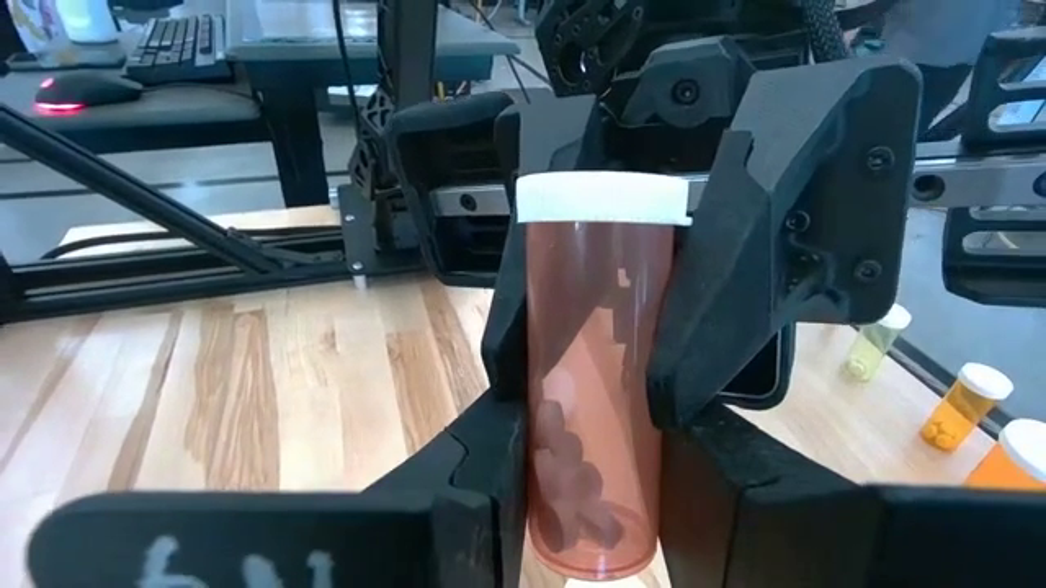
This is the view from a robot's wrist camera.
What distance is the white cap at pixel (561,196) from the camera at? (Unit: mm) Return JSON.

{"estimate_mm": 79}

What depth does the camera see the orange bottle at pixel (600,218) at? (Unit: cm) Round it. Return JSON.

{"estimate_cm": 8}

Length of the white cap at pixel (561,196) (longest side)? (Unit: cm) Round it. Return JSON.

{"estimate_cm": 3}

